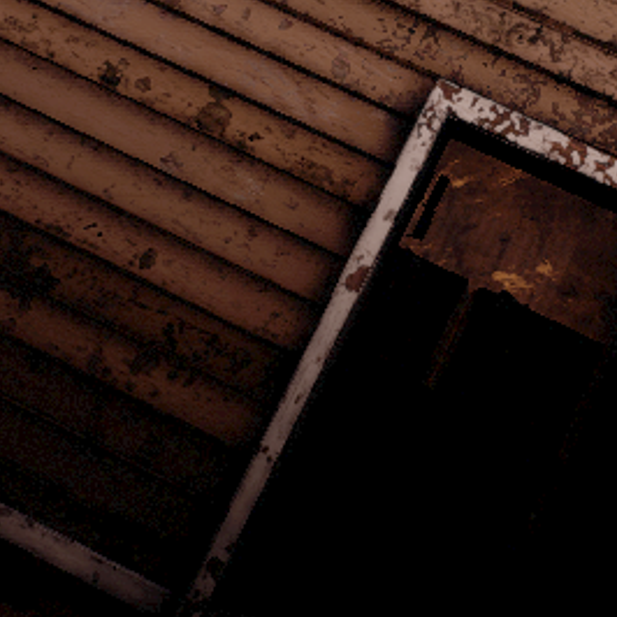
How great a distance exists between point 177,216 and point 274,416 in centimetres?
91

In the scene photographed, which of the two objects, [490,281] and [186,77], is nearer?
[186,77]

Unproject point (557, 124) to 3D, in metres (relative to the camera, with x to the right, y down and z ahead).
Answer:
(1.03, -0.76, 2.87)

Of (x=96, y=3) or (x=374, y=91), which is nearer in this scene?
(x=374, y=91)

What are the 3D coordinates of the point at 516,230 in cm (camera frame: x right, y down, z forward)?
(421, -159, 1444)

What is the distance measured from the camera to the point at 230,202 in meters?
3.11

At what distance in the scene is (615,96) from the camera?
2831 millimetres

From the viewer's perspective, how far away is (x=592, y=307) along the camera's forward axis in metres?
7.42

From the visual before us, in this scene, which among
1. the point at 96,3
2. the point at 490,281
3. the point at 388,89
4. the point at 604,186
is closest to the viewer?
the point at 604,186

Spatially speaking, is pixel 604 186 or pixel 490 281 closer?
pixel 604 186

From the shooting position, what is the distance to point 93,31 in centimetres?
325

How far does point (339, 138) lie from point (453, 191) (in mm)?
12043

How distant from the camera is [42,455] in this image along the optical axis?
10.6ft

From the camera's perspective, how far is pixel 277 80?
309cm

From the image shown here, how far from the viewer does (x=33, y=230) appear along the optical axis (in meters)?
3.27

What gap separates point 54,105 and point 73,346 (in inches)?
39.6

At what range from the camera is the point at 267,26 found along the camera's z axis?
3.10m

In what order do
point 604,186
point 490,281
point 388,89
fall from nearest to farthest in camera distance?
point 604,186, point 388,89, point 490,281

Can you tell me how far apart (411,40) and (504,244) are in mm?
12027

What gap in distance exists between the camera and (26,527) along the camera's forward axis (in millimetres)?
3231

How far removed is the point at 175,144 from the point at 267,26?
0.63 m

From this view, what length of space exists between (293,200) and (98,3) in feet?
3.99

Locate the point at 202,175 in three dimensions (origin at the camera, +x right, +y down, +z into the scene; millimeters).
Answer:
(-417, -568, 3138)
